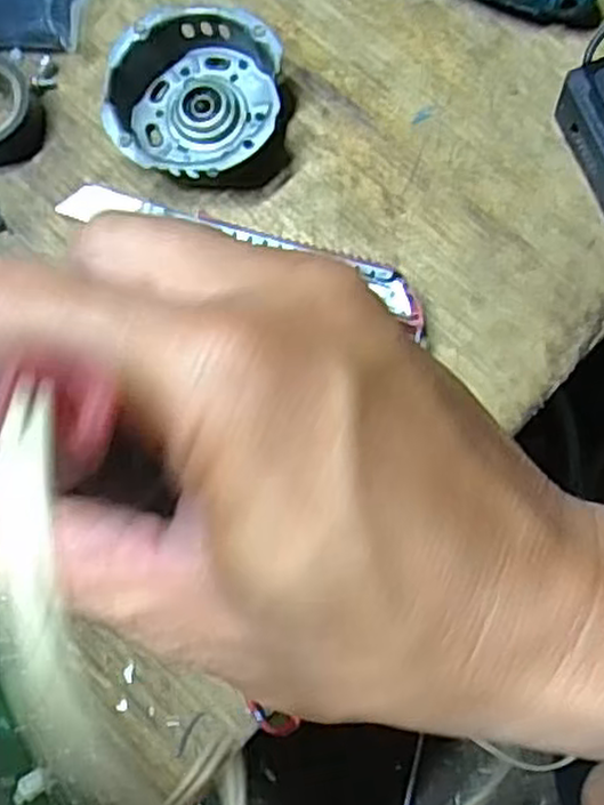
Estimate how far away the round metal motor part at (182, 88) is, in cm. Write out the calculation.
Edge pixels: (102, 103), (287, 103)
Physical size ≈ 8.9 cm
Size in the image = 287 − 102 = 185 px
Focal length ≈ 800 px
Distance = focal length × physical size ÷ size in the image = 800 × 8.9 ÷ 185 = 38.5 cm
